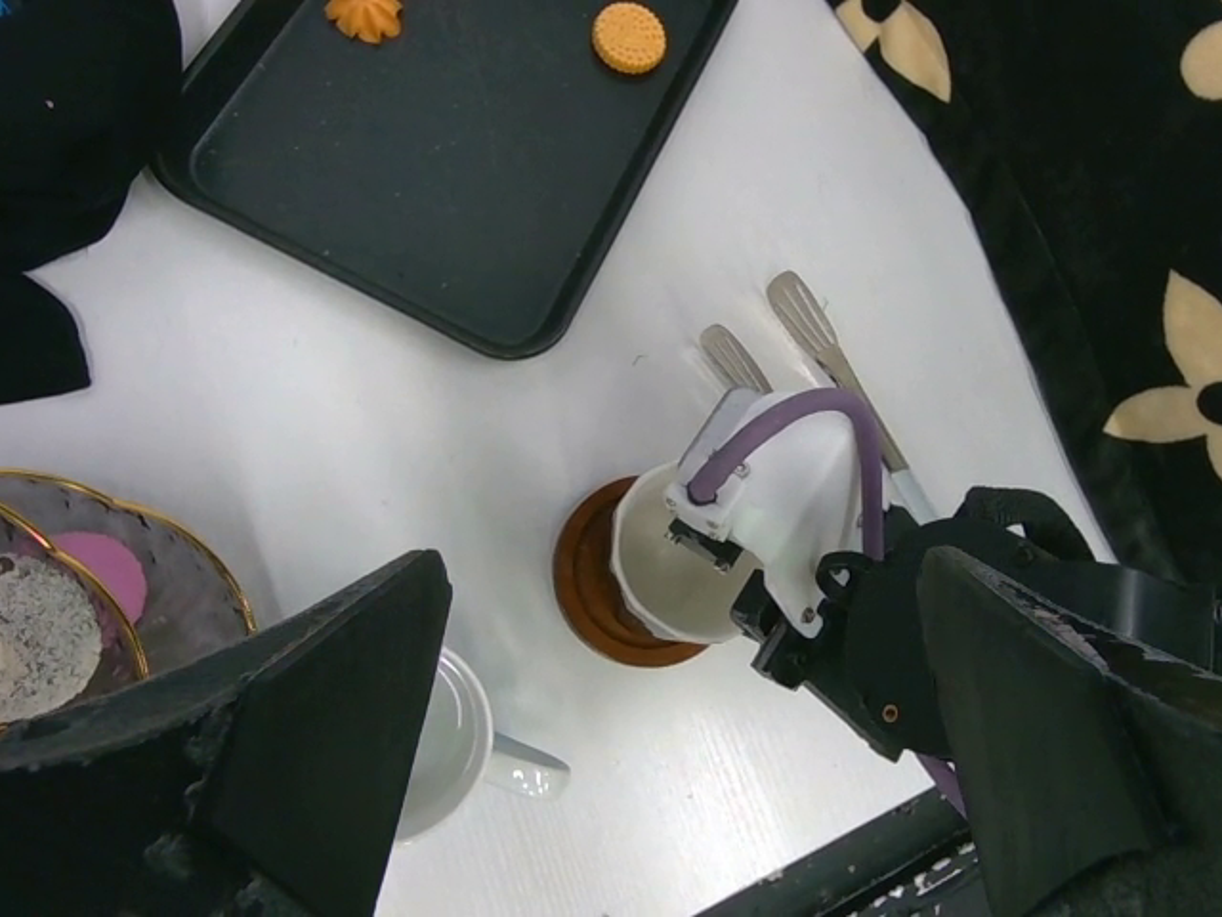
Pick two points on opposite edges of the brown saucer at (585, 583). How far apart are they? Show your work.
Actual span: about 10.0 cm
Edges: (579, 502), (650, 667)
Span in pixels = sqrt((650 - 579)^2 + (667 - 502)^2) = 180 px
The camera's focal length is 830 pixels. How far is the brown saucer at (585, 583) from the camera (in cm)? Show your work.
Distance from the camera = focal length * actual span / span in pixels = 830 * 10.0 / 180 = 46.1 cm
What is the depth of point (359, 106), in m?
0.482
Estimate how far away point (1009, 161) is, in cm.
56.9
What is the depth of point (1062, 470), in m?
0.580
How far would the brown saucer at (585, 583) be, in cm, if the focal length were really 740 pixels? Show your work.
Distance from the camera = focal length * actual span / span in pixels = 740 * 10.0 / 180 = 41.1 cm
